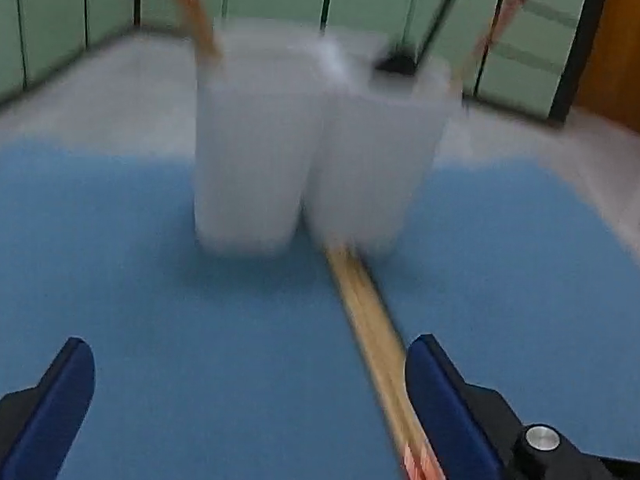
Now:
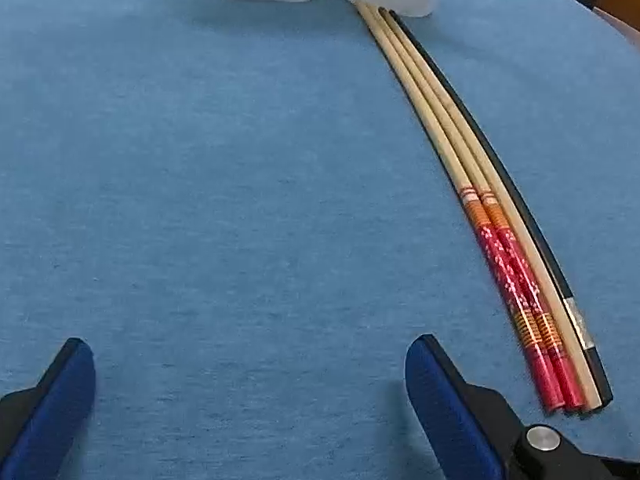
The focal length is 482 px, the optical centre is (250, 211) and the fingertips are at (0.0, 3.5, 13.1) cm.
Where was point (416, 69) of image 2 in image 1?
[376, 330]
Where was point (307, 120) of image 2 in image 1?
[276, 392]
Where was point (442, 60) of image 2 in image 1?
[402, 305]
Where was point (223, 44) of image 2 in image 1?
[201, 306]
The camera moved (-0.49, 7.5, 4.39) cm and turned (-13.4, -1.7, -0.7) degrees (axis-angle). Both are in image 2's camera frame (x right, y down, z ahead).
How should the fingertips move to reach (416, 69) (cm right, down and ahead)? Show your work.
Same point in image 1: (376, 330)
Lens distortion: too large to triangulate
Estimated depth ≈ 21.9 cm
Right of the camera ≈ 8.2 cm
Down from the camera ≈ -7.0 cm
From the fingertips = (right, down, depth) − fingertips = (8.2, -7.0, 21.9) − (0.0, 3.5, 13.1) = (8.2, -10.5, 8.8) cm
Between the fingers? no
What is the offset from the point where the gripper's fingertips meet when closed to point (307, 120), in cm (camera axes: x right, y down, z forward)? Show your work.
Same point in image 1: (276, 392)
Lens distortion: too large to triangulate
Estimated depth ≈ 19.2 cm
Right of the camera = (x − centre x) × depth / focal length = (307 − 250) × 19.2 / 482 = 2.3 cm
Down from the camera = (y − centre y) × depth / focal length = (120 − 211) × 19.2 / 482 = -3.6 cm
From the fingertips = (right, down, depth) − fingertips = (2.3, -3.6, 19.2) − (0.0, 3.5, 13.1) = (2.3, -7.1, 6.1) cm
Between the fingers? no
